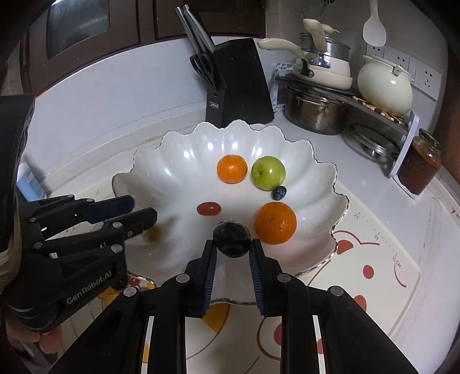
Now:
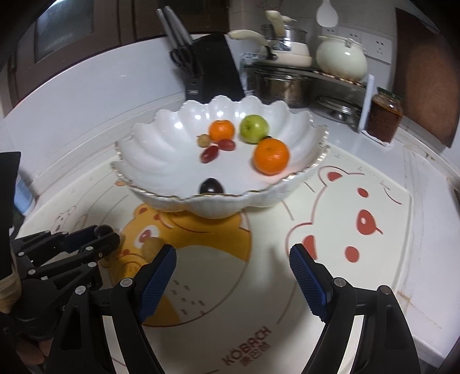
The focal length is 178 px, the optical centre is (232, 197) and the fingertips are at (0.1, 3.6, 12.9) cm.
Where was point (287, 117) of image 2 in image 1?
[308, 166]
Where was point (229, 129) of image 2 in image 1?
[240, 170]
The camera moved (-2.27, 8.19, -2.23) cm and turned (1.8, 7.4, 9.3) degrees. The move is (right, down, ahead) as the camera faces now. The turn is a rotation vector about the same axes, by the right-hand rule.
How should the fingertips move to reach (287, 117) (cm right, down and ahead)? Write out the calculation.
Same point in image 1: (308, 166)
Lens distortion: too large to triangulate
Estimated depth ≈ 27.0 cm
Right of the camera ≈ 9.4 cm
Down from the camera ≈ -13.7 cm
Offset = (right, down, depth) - fingertips = (9.4, -13.7, 27.0) - (0.1, 3.6, 12.9) = (9.3, -17.3, 14.1) cm
Between the fingers? no
